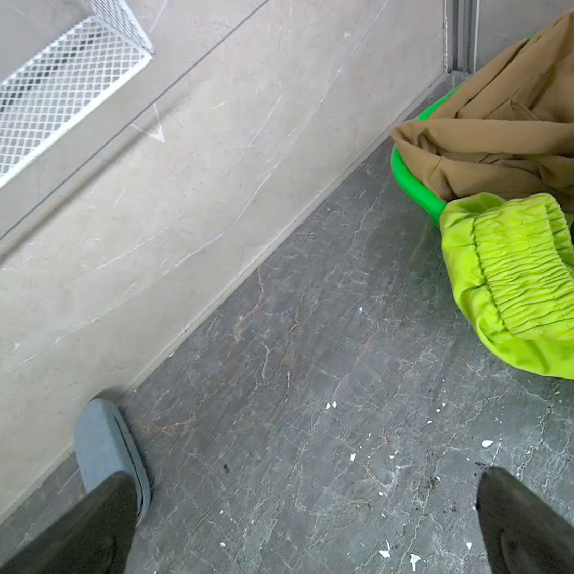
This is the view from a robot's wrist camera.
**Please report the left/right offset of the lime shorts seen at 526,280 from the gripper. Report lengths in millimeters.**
150 millimeters to the right, more or less.

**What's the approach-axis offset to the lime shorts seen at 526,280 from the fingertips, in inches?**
Estimated 6.0 inches.

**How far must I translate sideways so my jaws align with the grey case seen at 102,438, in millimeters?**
My estimate is 239 millimeters to the left.

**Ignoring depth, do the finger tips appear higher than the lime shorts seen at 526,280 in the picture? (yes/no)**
No.

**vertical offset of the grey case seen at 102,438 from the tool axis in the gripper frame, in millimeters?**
It's 237 millimeters down in the gripper's frame.

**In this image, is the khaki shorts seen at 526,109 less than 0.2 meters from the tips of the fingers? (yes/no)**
No

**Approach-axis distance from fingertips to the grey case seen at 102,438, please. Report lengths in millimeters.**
The grey case seen at 102,438 is 240 millimeters ahead.

